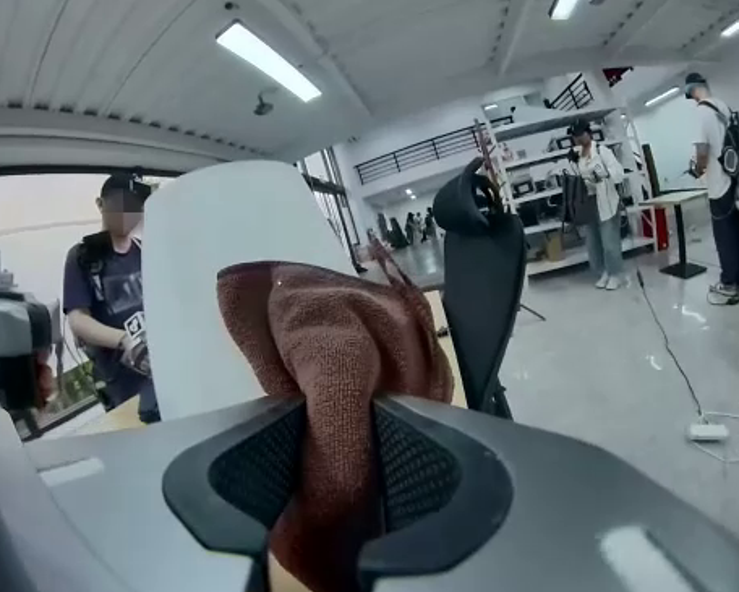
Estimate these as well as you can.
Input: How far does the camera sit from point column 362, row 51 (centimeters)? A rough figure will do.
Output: 179
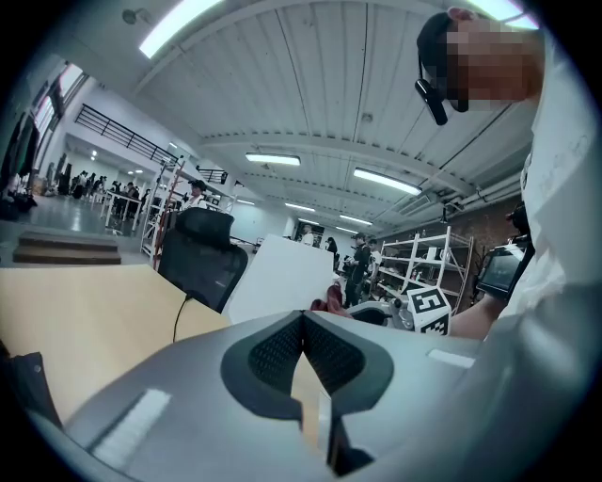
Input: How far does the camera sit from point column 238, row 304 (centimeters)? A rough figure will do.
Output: 23
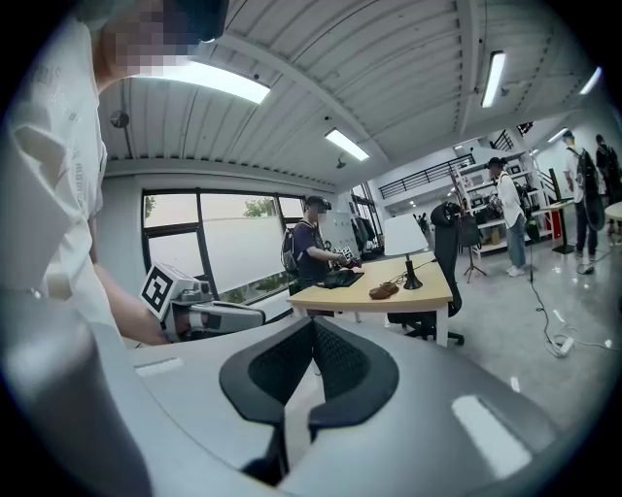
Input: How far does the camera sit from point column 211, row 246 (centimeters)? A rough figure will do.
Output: 223
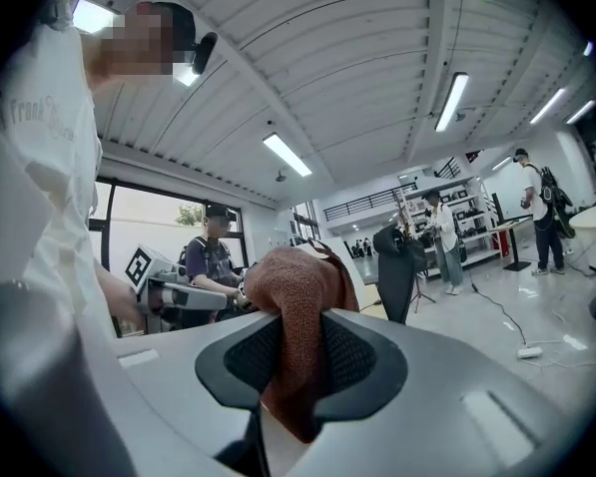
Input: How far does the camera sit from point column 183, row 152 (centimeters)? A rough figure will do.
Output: 178
